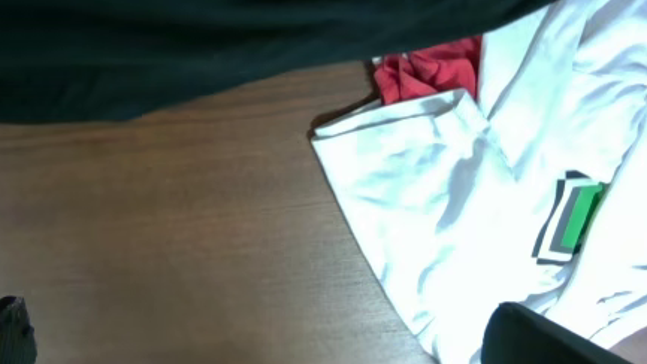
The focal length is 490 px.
Query: Tell me which way, left or right, the TCP should go for the white cloth at [608, 103].
Result: right
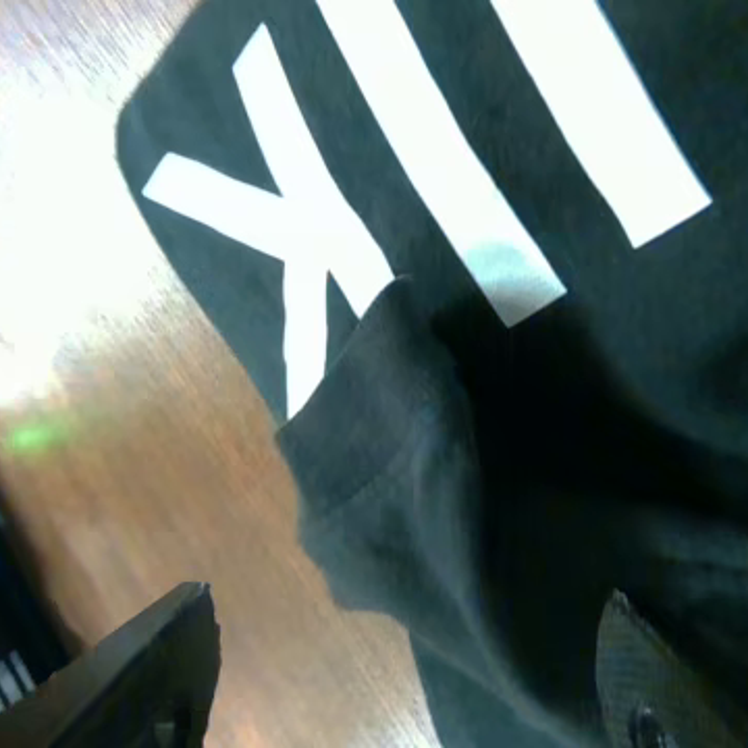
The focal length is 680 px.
Query: Tell me which way, left or right, the TCP should go for the white strip at [632, 175].
Result: right
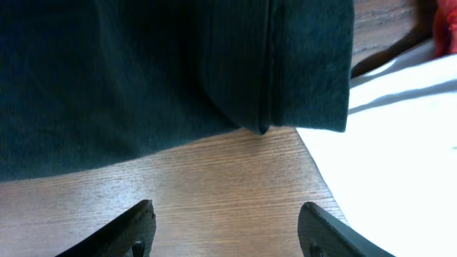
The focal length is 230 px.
Query: Tell me which way, left or right, the TCP should go for the white cloth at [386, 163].
Result: right
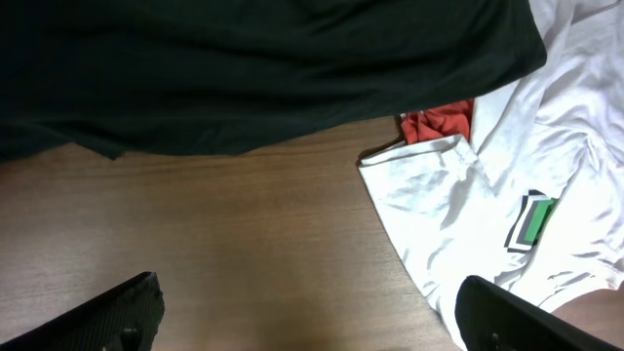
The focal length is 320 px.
Query: Tell me which way, left or right, the TCP should go for the white cloth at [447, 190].
Result: right
